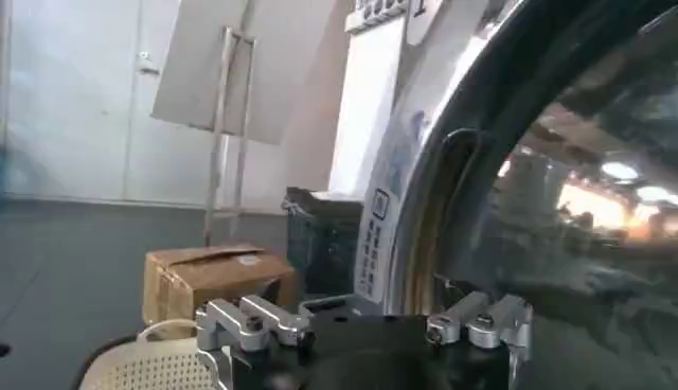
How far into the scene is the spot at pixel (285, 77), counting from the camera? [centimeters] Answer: 148.9 cm
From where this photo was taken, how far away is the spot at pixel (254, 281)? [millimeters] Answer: 1014 mm
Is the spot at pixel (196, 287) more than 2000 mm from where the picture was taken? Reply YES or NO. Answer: NO
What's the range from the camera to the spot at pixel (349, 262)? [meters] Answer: 1.605 m
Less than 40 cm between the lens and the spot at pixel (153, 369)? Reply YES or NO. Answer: NO
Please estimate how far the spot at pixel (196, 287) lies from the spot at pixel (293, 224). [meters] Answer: 0.739 m
